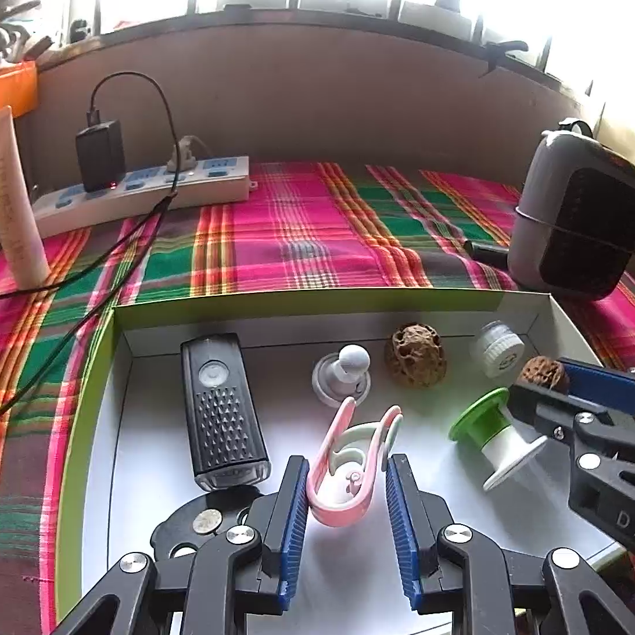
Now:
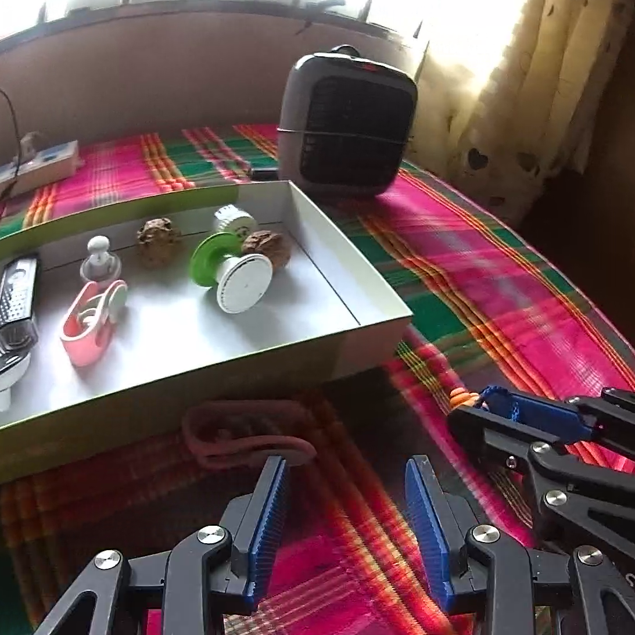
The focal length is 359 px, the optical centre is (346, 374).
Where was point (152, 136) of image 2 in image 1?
[333, 167]
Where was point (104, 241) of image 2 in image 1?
[362, 357]
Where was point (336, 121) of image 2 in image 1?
[583, 219]
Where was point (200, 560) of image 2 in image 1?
on the gripper
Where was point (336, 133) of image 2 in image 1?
[581, 233]
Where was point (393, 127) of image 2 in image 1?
[628, 234]
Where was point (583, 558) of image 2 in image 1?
on the gripper
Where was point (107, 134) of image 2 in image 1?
[273, 152]
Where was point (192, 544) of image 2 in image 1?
on the gripper
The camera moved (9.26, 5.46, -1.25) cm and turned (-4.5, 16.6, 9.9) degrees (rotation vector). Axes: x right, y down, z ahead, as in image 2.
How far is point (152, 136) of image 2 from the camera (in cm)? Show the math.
Same point in image 1: (333, 167)
Lens distortion: too large to triangulate
Depth by eye ≈ 34.8 cm
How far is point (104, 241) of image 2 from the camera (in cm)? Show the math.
Same point in image 1: (362, 357)
Lens distortion: too large to triangulate
Depth by eye ≈ 14.8 cm
